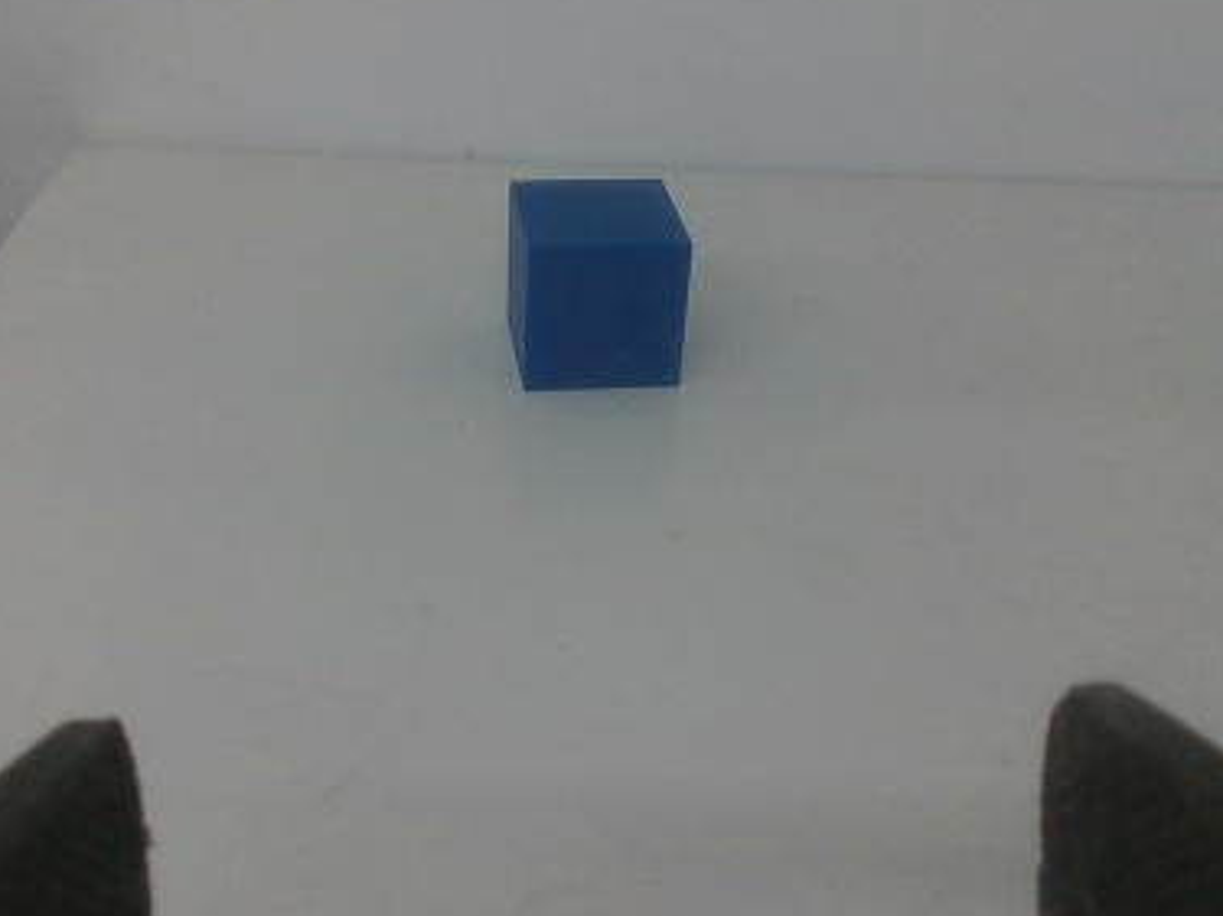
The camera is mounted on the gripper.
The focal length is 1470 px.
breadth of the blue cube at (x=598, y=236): 5.4 centimeters.
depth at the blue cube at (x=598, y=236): 44.7 centimeters.
